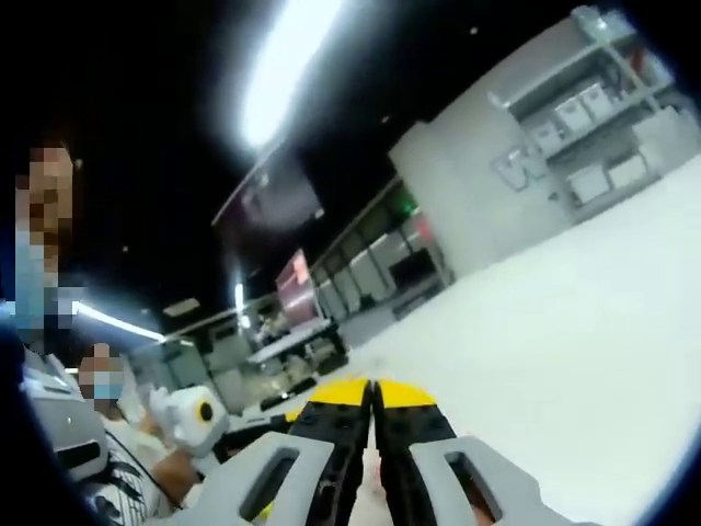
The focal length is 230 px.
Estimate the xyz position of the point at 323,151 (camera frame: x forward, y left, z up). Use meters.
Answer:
(2.671, 0.539, 1.554)

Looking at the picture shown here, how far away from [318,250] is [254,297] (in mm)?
1925

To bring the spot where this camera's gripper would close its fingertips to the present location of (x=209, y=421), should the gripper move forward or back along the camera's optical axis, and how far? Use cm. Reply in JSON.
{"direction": "forward", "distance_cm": 4.2}

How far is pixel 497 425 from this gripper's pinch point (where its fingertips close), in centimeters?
13.3

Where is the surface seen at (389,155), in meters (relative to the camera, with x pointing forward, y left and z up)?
(2.991, -0.336, 1.667)

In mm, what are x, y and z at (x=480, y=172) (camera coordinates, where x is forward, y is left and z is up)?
(2335, -1355, 1185)

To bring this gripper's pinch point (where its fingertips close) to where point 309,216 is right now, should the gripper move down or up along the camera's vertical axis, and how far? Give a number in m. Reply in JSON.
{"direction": "up", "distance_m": 0.227}

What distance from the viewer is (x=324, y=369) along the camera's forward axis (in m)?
0.60

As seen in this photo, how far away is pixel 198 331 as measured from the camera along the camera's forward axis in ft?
12.74

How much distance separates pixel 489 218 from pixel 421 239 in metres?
1.47

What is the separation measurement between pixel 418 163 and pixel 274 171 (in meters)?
2.48

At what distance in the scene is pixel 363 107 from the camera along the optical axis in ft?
7.17

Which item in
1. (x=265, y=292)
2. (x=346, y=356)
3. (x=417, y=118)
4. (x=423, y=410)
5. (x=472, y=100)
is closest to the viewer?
(x=423, y=410)

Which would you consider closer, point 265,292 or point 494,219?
point 494,219

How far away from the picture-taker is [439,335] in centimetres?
49.4

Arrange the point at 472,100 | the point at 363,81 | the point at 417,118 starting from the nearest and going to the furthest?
1. the point at 363,81
2. the point at 472,100
3. the point at 417,118

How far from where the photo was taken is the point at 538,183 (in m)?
1.87

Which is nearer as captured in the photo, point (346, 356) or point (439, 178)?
point (346, 356)

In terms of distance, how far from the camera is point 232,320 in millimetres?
4602

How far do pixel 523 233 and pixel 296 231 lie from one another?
8.126 feet

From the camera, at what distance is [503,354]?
0.860ft

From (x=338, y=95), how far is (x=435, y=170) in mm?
1448

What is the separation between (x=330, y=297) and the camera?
19.602 feet

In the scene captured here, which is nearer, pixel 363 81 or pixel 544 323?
pixel 544 323

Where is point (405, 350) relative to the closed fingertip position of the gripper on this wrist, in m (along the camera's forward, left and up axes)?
(0.392, -0.083, -0.126)

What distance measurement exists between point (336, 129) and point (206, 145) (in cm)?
150.4

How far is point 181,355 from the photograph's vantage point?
3.27 meters
